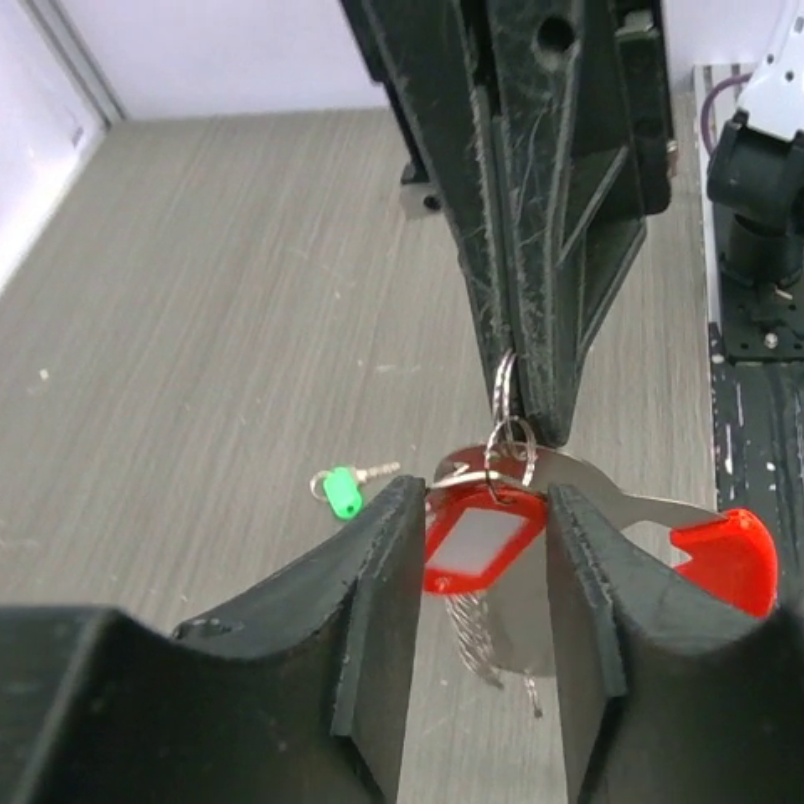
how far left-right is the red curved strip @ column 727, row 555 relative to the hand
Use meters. 0.057 m to the right or so.
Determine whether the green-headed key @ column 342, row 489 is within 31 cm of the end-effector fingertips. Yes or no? no
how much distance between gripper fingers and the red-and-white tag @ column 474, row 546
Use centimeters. My estimate: 2.1 cm.
